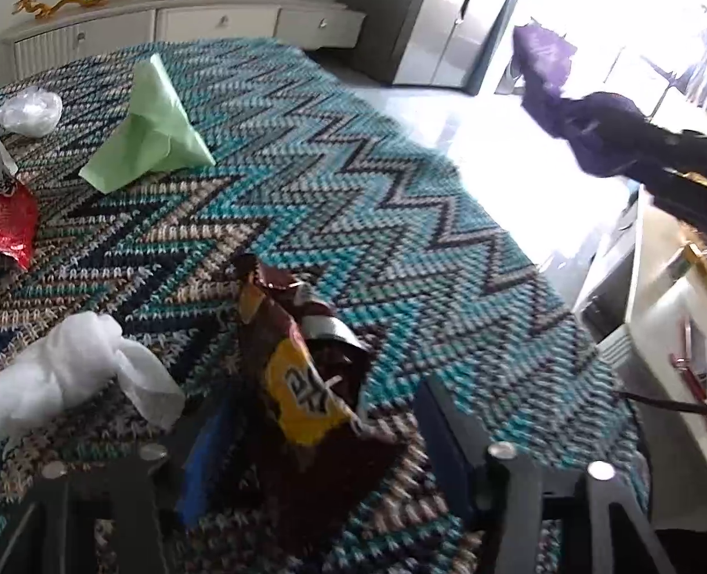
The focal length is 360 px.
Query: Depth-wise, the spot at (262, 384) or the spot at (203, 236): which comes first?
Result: The spot at (262, 384).
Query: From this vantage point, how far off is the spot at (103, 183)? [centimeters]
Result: Roughly 14.8 cm.
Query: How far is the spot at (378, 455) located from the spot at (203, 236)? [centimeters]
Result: Roughly 13.4 cm.
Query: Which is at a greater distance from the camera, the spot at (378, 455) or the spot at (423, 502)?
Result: The spot at (423, 502).
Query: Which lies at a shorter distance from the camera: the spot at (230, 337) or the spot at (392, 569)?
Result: The spot at (392, 569).
